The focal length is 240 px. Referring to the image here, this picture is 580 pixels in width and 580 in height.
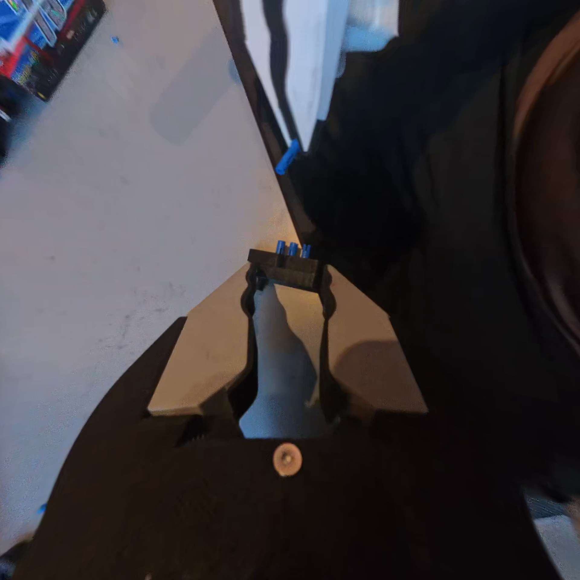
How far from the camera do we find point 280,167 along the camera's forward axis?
4.63 inches

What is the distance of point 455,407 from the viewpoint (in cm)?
6.3

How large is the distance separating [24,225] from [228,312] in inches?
9.39

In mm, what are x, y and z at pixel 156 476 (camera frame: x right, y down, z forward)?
(-26, 36, 47)

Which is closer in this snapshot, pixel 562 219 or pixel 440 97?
pixel 562 219

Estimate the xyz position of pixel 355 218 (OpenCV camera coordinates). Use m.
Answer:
(0.066, -0.072, 0.245)

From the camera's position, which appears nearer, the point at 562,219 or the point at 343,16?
the point at 343,16

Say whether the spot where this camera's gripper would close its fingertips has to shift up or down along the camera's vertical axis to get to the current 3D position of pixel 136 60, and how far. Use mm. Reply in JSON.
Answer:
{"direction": "up", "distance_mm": 168}

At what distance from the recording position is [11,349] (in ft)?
0.644

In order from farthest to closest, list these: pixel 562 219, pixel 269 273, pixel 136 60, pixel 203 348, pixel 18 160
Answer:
1. pixel 18 160
2. pixel 136 60
3. pixel 562 219
4. pixel 269 273
5. pixel 203 348

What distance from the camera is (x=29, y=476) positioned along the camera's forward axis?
0.590ft

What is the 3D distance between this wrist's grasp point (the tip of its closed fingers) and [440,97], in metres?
0.217

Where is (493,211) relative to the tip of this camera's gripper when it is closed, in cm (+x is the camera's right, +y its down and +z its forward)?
(16.5, -4.9, 4.5)

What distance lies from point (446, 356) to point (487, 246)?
97mm

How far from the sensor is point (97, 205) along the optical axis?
0.624 ft

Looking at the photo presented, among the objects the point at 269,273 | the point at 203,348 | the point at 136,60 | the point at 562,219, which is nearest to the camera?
the point at 203,348

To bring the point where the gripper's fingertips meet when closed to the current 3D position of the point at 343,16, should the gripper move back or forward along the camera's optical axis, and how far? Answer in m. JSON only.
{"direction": "back", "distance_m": 0.059}

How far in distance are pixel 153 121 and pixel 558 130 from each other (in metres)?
0.291

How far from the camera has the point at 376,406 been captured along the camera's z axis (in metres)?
0.063

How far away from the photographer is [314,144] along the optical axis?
11.7 cm

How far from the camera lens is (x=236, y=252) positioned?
0.159m

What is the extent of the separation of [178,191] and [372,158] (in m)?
0.180

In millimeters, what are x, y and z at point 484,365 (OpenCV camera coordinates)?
(157, 61, 197)

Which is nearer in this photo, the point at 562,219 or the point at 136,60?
the point at 562,219

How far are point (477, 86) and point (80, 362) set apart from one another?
38.9 cm

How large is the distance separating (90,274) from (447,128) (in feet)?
1.047

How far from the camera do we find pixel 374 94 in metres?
0.236
